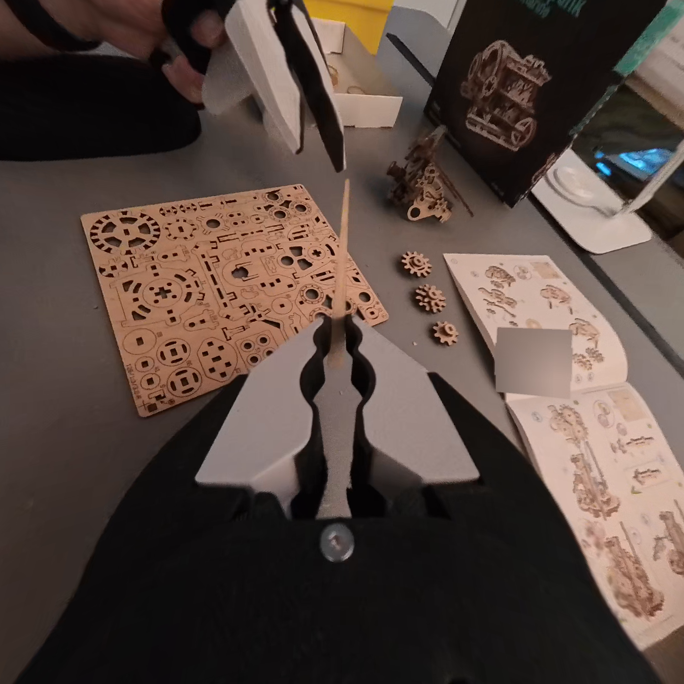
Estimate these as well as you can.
Depth reading at the spot at pixel (620, 134)?
1) 5553 mm 2) 2718 mm
Answer:
2) 2718 mm
Depth reading at the spot at pixel (215, 300)?
1) 206 mm 2) 106 mm
Answer:
1) 206 mm
Depth reading at the spot at pixel (678, 459)?
1) 153 mm 2) 96 mm 3) 242 mm 4) 383 mm
Answer:
3) 242 mm
Depth reading at the spot at pixel (566, 475)?
1) 98 mm 2) 445 mm 3) 946 mm 4) 209 mm
Answer:
4) 209 mm
